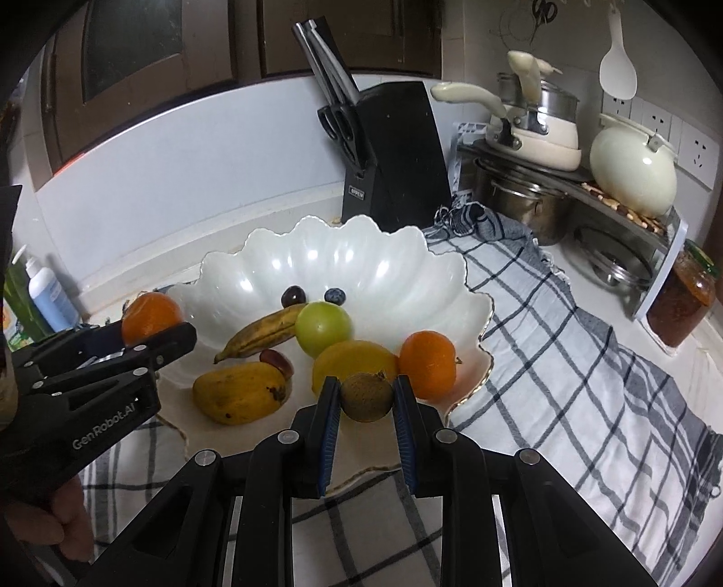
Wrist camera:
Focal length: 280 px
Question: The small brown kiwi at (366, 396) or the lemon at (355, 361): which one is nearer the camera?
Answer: The small brown kiwi

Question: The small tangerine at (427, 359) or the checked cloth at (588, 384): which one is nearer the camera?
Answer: The small tangerine

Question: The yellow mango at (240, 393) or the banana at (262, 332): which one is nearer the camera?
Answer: The yellow mango

